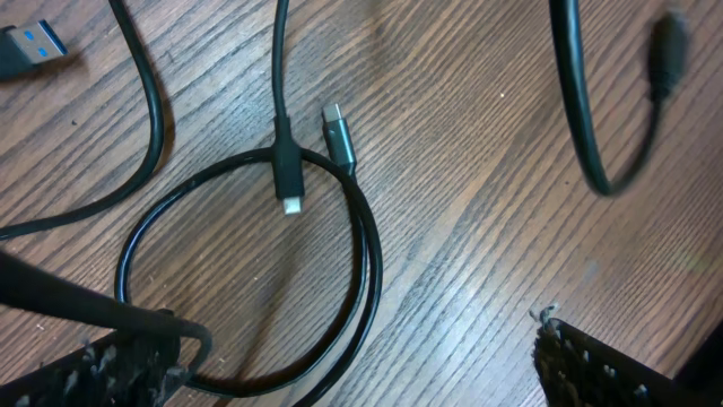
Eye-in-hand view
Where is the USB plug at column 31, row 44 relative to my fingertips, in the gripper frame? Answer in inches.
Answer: left 4.9 in, up 2.6 in, forward 3.1 in
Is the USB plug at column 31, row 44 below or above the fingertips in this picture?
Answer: above
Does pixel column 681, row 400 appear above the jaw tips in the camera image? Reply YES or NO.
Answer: NO
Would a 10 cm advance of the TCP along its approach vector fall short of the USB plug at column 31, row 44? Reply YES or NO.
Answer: NO
